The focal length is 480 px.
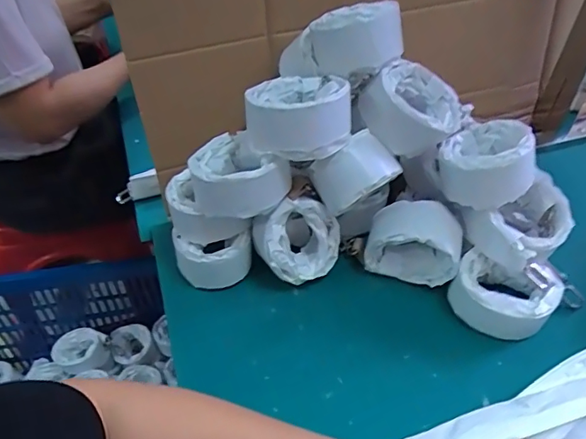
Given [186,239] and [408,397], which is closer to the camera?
[408,397]

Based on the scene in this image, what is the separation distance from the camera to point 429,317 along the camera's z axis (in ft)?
1.729

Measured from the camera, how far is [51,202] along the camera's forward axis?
3.028 ft

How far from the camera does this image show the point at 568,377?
45.3cm

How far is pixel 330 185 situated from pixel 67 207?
0.655 m

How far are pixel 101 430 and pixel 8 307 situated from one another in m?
0.908

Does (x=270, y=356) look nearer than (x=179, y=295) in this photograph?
Yes

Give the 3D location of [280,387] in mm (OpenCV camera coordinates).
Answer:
(-13, 166, 479)

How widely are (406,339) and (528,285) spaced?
0.154m

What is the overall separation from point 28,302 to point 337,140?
89.5 cm

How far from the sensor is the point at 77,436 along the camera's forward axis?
284mm

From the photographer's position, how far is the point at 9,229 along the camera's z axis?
98.5 centimetres

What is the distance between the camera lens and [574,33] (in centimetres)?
67.3

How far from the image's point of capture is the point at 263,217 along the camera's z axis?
0.509 meters

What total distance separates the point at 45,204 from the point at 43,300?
25.4 cm

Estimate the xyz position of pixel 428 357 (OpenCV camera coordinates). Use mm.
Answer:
(139, 141, 499)

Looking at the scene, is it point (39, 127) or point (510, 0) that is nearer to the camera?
point (510, 0)

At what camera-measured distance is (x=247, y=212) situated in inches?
18.69

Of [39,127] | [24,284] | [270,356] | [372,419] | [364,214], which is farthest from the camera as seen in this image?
[24,284]

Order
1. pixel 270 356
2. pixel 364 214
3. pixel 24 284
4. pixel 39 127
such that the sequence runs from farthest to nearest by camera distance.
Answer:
pixel 24 284, pixel 39 127, pixel 364 214, pixel 270 356

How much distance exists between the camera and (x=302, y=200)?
50.9 cm

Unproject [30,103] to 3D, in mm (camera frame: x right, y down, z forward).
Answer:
(-393, -174, 716)

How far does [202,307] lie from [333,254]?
0.179 metres
